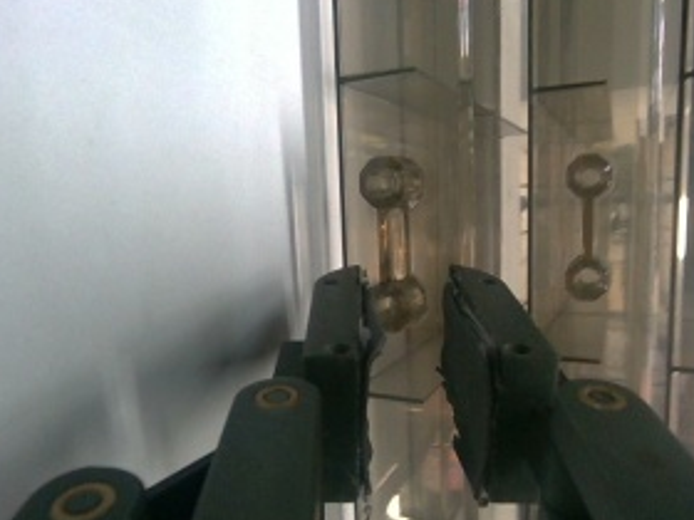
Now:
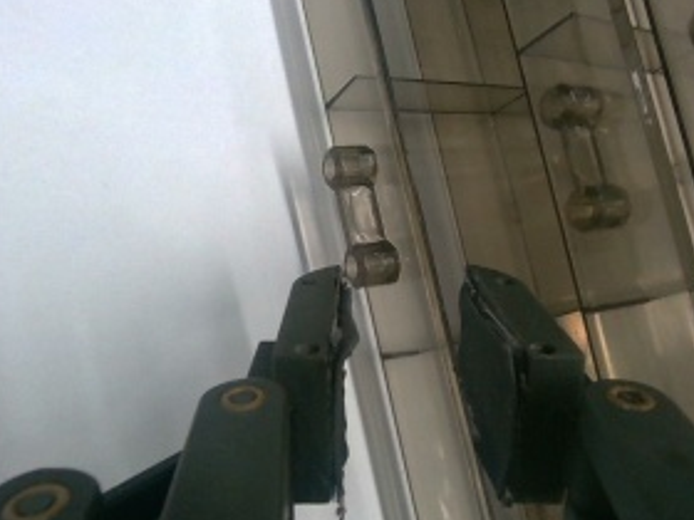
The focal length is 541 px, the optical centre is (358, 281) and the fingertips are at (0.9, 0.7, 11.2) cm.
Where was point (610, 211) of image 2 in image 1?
[592, 286]
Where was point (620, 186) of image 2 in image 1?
[608, 261]
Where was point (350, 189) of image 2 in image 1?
[390, 211]
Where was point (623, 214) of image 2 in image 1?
[604, 288]
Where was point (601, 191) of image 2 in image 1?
[591, 268]
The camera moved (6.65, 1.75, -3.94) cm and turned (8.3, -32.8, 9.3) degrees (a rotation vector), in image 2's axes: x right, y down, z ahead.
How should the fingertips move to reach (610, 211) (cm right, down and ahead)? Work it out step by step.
Same point in image 1: (592, 286)
Lens distortion: small
With the camera's turn undone = (592, 286) rotated by (-8.3, 32.8, -9.3) degrees = (1174, 296)
Parallax in x = 1174 - 610 = 564 px
Pixels from centre = 1174 - 358 = 816 px
Depth = (focal length * move right - pixels from centre * move ahead) / parallax = (541 * 6.65 - 816 * (-3.94)) / 564 = (3597.65 - (-3215.04)) / 564 = 6812.69 / 564 = 12.1 cm
Right of the camera = (x - centre x) * depth / focal length = (610 - 358) * 12.1 / 541 = 5.6 cm
Down from the camera = (y - centre y) * depth / focal length = (211 - 281) * 12.1 / 541 = -1.6 cm
Offset = (right, down, depth) - fingertips = (5.6, -1.6, 12.1) - (0.9, 0.7, 11.2) = (4.7, -2.3, 0.9) cm
Between the fingers? no
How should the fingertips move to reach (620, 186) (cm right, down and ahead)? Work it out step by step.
Same point in image 1: (608, 261)
Lens distortion: small
With the camera's turn undone = (608, 261) rotated by (-8.3, 32.8, -9.3) degrees = (1202, 250)
Parallax in x = 1202 - 620 = 582 px
Pixels from centre = 1202 - 358 = 844 px
Depth = (focal length * move right - pixels from centre * move ahead) / parallax = (541 * 6.65 - 844 * (-3.94)) / 582 = (3597.65 - (-3325.36)) / 582 = 6923.01 / 582 = 11.9 cm
Right of the camera = (x - centre x) * depth / focal length = (620 - 358) * 11.9 / 541 = 5.8 cm
Down from the camera = (y - centre y) * depth / focal length = (186 - 281) * 11.9 / 541 = -2.1 cm
Offset = (right, down, depth) - fingertips = (5.8, -2.1, 11.9) - (0.9, 0.7, 11.2) = (4.9, -2.8, 0.7) cm
Between the fingers? no
